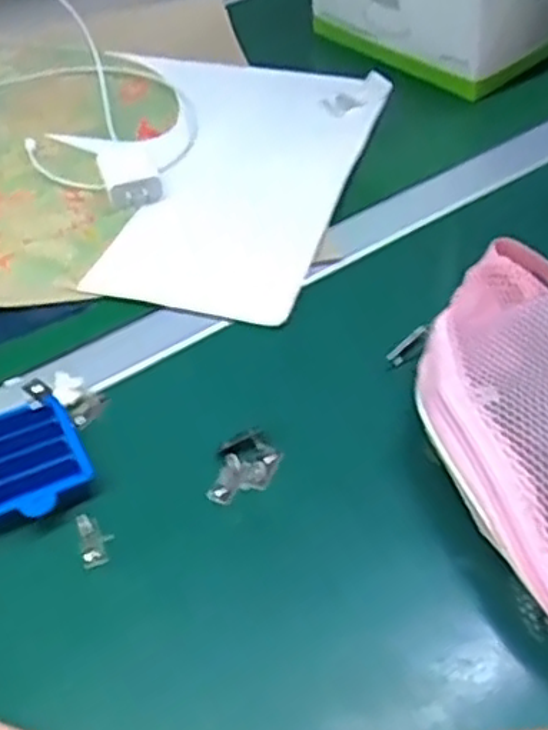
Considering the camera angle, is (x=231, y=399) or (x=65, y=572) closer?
(x=65, y=572)

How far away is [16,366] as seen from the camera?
1.704 feet

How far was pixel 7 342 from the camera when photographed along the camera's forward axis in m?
0.533

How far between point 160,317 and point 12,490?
0.534 feet

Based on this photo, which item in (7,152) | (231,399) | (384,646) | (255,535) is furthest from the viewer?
(7,152)

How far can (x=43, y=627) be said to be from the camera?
396 mm

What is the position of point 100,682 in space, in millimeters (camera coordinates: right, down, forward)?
(-79, 145, 375)

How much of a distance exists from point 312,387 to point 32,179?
1.046 feet

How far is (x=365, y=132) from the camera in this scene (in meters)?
0.692

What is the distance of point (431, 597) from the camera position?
0.400 m

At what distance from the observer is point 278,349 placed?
1.735 feet

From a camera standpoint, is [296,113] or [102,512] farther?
[296,113]

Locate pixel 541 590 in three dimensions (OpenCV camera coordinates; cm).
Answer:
(11.5, 9.8, 37.1)

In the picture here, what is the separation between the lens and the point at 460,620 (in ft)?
1.287

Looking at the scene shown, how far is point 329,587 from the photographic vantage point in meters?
0.408

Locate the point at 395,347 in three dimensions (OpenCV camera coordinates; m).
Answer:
(0.072, -0.010, 0.508)

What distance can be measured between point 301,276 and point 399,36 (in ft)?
0.977

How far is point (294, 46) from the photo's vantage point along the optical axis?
89.6 centimetres

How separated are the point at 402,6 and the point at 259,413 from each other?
421 mm

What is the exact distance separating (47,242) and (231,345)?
0.169 meters

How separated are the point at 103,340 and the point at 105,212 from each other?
0.144 meters

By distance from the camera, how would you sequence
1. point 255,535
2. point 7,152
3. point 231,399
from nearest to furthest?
point 255,535
point 231,399
point 7,152

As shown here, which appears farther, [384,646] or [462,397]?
[462,397]
